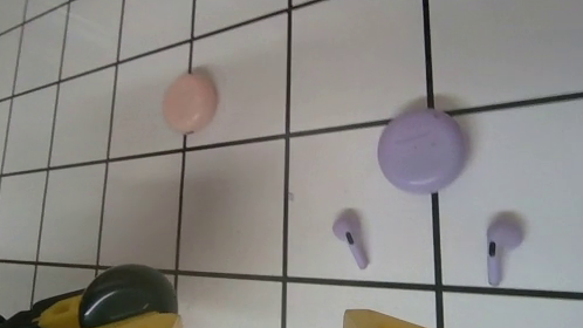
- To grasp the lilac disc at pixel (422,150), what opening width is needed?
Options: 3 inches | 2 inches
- 2 inches
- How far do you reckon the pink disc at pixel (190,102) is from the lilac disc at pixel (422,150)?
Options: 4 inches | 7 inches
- 7 inches
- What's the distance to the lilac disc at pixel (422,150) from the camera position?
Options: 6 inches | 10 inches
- 10 inches
